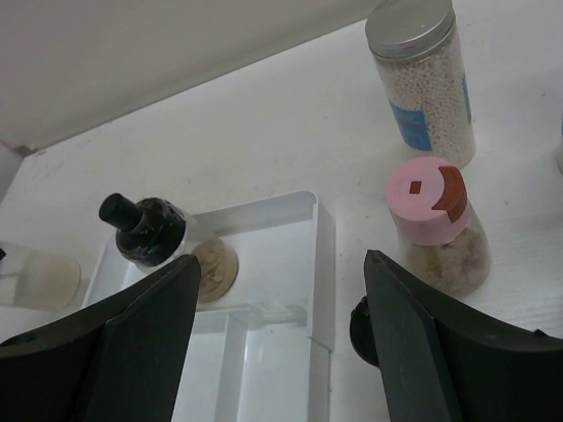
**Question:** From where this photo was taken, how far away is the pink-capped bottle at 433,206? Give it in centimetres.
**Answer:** 22.9 cm

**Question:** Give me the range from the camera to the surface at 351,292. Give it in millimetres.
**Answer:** 341 mm

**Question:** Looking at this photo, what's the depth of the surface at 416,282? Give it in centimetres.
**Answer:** 10.6 cm

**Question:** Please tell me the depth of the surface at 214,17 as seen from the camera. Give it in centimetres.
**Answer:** 57.6 cm

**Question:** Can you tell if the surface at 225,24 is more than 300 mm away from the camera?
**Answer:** yes

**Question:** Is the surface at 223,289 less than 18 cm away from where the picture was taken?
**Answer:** no

